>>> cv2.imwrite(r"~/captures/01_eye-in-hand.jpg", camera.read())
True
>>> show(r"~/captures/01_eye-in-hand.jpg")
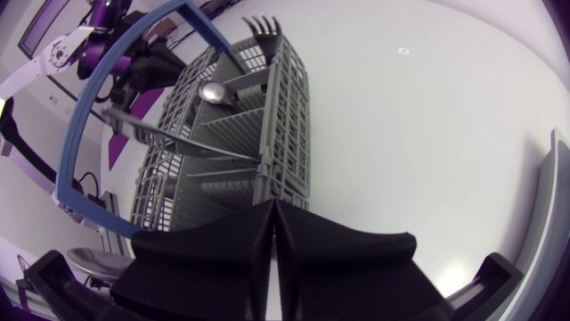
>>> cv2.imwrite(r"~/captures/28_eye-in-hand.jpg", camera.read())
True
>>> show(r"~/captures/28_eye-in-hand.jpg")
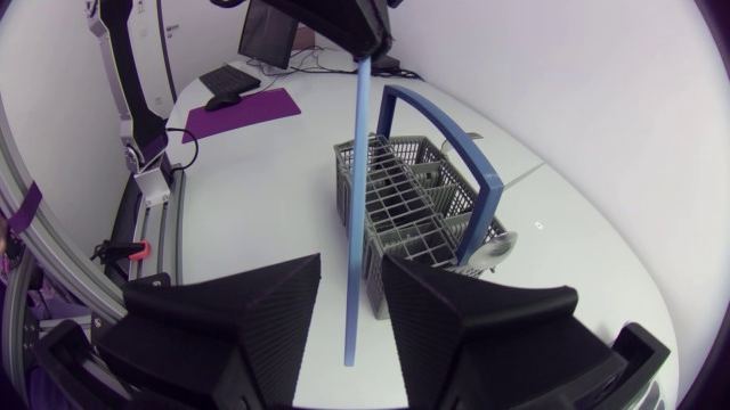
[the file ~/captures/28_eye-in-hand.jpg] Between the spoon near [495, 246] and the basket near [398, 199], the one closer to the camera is the spoon.
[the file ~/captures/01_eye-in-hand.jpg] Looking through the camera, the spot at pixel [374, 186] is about 19 centimetres away.
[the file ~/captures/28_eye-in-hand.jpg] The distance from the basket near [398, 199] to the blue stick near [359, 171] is 20 centimetres.
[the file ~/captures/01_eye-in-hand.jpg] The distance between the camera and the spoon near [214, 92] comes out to 21 centimetres.
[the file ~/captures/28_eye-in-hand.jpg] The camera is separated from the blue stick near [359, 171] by 10 centimetres.
